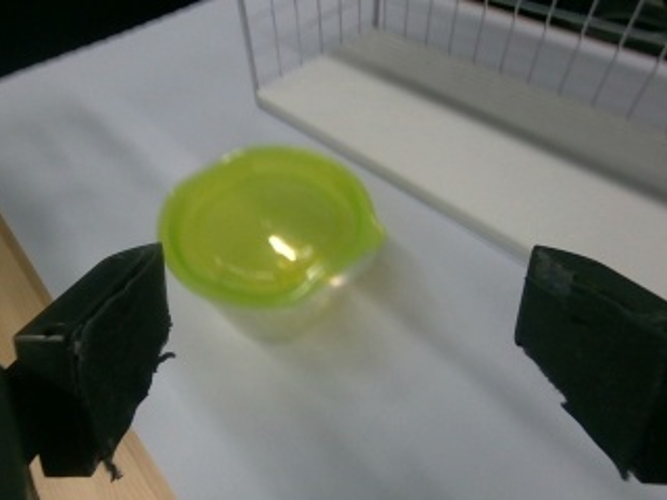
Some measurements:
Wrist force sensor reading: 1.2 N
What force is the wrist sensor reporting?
The wrist sensor is reporting a force of 1.2 N.
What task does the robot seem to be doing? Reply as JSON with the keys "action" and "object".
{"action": "reaching, probably to pick up", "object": "round container with a lid"}
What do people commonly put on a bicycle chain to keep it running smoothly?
Oil or chain lubricant.
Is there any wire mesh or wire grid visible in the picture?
Yes, near the top right.
From the camera, how far is pixel <313, 103> in cm? Format: JSON
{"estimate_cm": 36.8}
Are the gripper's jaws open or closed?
The gripper is open, with a wide gap between its two jaws.
How much extra distance from the camera does pixel <440, 92> have compared with pixel <376, 409> in cm? Format: JSON
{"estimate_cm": 14.9}
depth check: pixel <601, 88> vs the tub at <267, 236>, which is farther
Format: JSON
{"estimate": "pixel <601, 88>"}
the depth at pixel <434, 246> in cm? Format: JSON
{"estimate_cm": 28.5}
